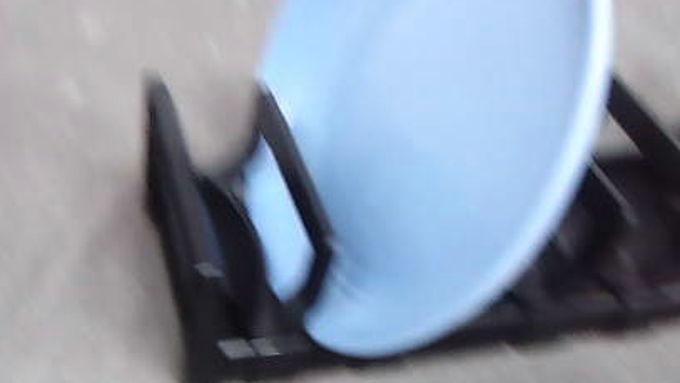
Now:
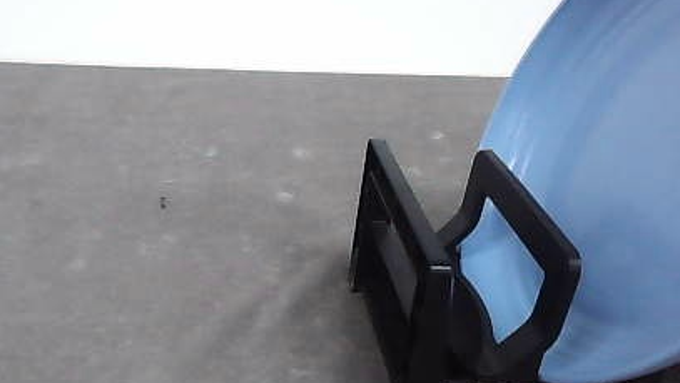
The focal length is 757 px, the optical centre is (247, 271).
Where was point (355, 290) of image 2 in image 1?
[147, 222]
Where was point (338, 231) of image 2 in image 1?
[131, 143]
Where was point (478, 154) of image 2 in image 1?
[256, 89]
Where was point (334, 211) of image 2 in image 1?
[128, 113]
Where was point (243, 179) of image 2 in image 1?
[26, 71]
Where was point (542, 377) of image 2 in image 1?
[308, 332]
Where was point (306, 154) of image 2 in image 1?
[95, 27]
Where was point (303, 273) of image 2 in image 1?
[95, 202]
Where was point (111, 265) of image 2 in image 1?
out of view
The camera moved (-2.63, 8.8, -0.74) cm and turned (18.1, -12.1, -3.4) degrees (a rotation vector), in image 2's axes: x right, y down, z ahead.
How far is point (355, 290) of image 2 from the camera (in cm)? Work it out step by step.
In image 1: (147, 222)
Lens distortion: small
With the camera's turn undone = (147, 222) rotated by (-18.1, 12.1, 3.4) degrees = (304, 464)
Disparity in y = 464 - 290 = 174 px
Pixels from centre = 464 - 271 = 193 px
Depth = (focal length · move down - pixels from centre · move ahead) / disparity = (757 · 8.8 - 193 · (-0.74)) / 174 = (6661.6 - (-142.82)) / 174 = 6804.42 / 174 = 39.1 cm
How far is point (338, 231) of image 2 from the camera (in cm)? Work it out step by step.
In image 1: (131, 143)
Lens distortion: small
With the camera's turn undone = (131, 143) rotated by (-18.1, 12.1, 3.4) degrees = (294, 383)
Disparity in y = 383 - 231 = 152 px
Pixels from centre = 383 - 271 = 112 px
Depth = (focal length · move down - pixels from centre · move ahead) / disparity = (757 · 8.8 - 112 · (-0.74)) / 152 = (6661.6 - (-82.88)) / 152 = 6744.48 / 152 = 44.4 cm
